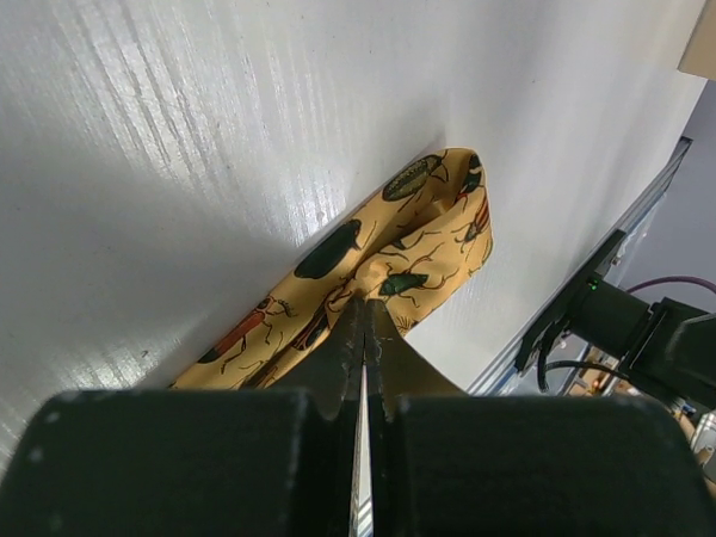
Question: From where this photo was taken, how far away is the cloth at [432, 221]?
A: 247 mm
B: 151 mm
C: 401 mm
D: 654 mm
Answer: B: 151 mm

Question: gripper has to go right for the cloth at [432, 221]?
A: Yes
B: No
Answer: A: Yes

